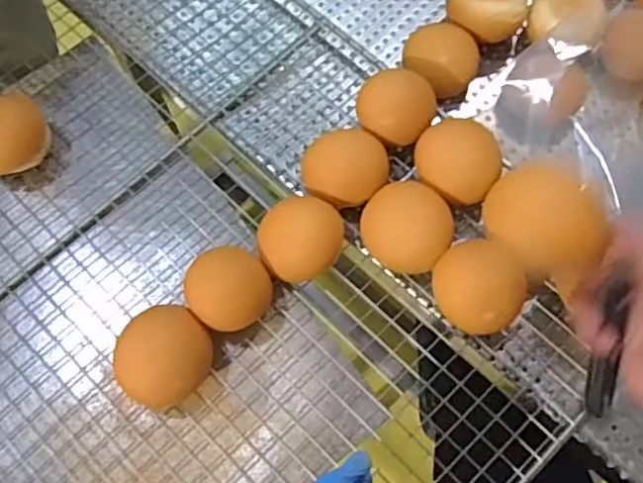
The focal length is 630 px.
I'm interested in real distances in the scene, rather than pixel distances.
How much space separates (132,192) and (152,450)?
24.1 centimetres

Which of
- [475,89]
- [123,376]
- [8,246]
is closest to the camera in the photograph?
[123,376]

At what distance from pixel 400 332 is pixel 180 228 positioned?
23.0cm

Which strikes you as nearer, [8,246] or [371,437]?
[371,437]

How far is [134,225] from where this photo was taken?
60.4cm

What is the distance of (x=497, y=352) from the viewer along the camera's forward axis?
0.559 metres

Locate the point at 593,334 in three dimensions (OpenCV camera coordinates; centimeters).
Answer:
(17.9, 6.1, 41.6)

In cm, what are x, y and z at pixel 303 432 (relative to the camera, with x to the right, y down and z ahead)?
(-1.6, 16.5, 54.6)

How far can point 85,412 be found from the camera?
0.552 metres

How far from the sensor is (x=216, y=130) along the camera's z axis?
0.633m

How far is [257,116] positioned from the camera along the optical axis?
2.103ft

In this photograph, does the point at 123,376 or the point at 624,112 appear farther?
the point at 624,112

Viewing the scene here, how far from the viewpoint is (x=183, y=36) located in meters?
0.680

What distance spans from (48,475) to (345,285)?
11.85 inches

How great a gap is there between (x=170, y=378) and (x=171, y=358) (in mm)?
16

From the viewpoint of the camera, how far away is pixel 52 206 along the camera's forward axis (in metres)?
0.614

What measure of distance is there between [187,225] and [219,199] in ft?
0.129

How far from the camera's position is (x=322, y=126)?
64.3 cm

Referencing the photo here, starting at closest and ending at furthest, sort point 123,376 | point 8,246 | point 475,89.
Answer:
1. point 123,376
2. point 8,246
3. point 475,89

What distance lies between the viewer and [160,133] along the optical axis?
2.104 feet

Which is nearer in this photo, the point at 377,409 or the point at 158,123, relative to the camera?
the point at 377,409

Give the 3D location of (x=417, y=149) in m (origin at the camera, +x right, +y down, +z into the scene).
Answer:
(0.089, -0.084, 0.579)

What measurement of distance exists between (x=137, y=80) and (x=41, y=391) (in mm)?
320
